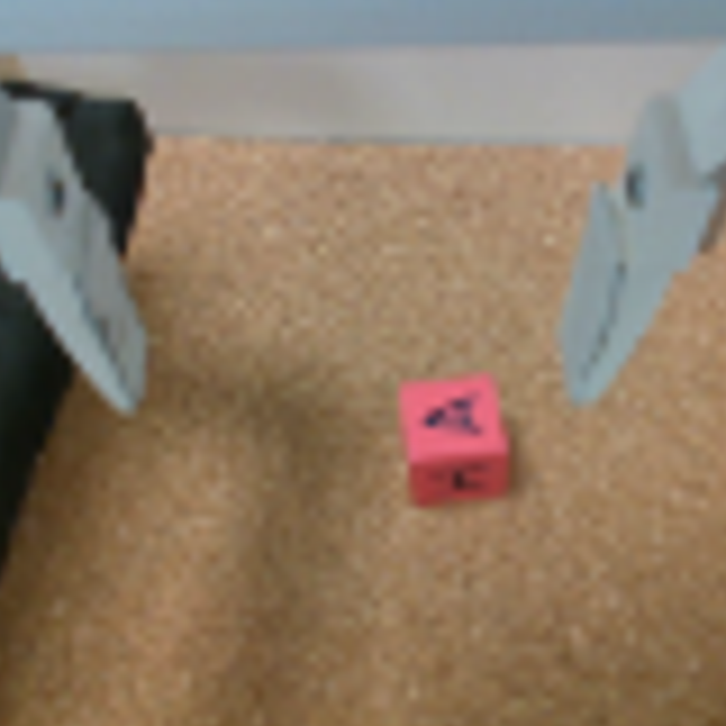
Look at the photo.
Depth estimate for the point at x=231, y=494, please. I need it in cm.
38.3 centimeters from the camera.
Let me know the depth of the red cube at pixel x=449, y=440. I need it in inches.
Roughly 13.8 inches.
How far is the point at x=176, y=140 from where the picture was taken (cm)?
Approximately 50.3 centimeters.
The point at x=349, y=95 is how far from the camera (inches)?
It's roughly 18.5 inches from the lens.
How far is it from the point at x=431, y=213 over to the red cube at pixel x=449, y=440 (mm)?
Close to 149 millimeters.
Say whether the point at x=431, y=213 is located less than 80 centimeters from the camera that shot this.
yes
